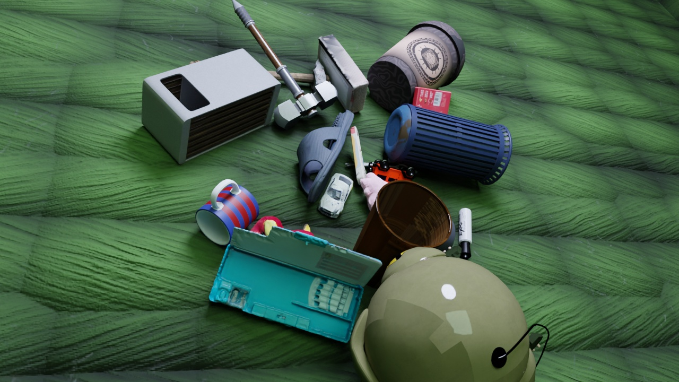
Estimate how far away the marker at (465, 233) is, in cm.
100.3
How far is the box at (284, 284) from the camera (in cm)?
75.2
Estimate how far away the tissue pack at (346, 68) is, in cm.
115.4
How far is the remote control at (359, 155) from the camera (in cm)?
101.0
